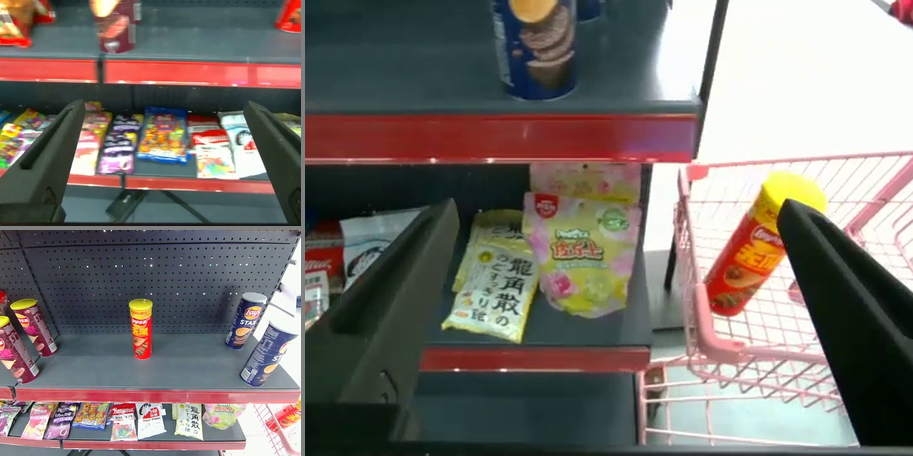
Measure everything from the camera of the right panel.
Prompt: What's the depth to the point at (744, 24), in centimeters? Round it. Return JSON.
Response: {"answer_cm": 294}

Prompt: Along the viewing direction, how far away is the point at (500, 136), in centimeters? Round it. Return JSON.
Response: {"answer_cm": 34}

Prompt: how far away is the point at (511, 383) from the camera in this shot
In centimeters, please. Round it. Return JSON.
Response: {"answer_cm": 99}

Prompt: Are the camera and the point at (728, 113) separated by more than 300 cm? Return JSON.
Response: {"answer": false}

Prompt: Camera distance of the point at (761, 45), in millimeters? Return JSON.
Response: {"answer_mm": 2778}

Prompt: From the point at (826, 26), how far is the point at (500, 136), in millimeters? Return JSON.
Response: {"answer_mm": 3360}

